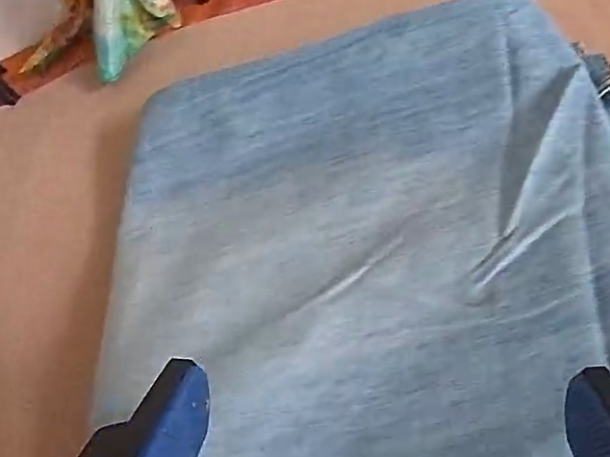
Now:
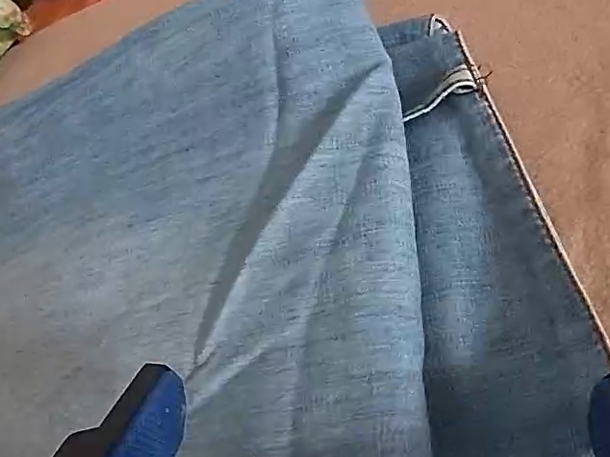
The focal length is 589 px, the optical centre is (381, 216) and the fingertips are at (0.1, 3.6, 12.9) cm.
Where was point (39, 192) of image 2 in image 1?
[267, 143]
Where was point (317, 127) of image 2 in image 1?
[547, 98]
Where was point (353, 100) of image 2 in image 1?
[571, 84]
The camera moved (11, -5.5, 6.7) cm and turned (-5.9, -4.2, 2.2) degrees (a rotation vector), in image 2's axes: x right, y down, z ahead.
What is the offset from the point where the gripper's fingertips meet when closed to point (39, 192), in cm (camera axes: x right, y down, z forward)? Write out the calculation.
Same point in image 1: (267, 143)
Lens distortion: too large to triangulate
Depth by eye: about 21.5 cm
Right of the camera: about -14.2 cm
Down from the camera: about -1.0 cm
From the fingertips = (right, down, depth) - fingertips = (-14.2, -1.0, 21.5) - (0.1, 3.6, 12.9) = (-14.3, -4.6, 8.6) cm
Between the fingers? no
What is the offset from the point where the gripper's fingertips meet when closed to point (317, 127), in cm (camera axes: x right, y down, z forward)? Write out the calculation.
Same point in image 1: (547, 98)
Lens distortion: small
Without the rotation = (547, 98) rotated by (5.9, 4.2, -2.2) degrees = (594, 22)
Parallax in x = 594 - 317 = 277 px
Pixels from centre = 594 - 381 = 213 px
Depth = (focal length * move right - pixels from centre * move ahead) / parallax = (589 * 11 - 213 * 6.7) / 277 = (6479 - 1427.1) / 277 = 5051.9 / 277 = 18.2 cm
Right of the camera = (x - centre x) * depth / focal length = (317 - 381) * 18.2 / 589 = -2.0 cm
Down from the camera = (y - centre y) * depth / focal length = (127 - 216) * 18.2 / 589 = -2.8 cm
From the fingertips = (right, down, depth) - fingertips = (-2.0, -2.8, 18.2) - (0.1, 3.6, 12.9) = (-2.1, -6.4, 5.3) cm
Between the fingers? no
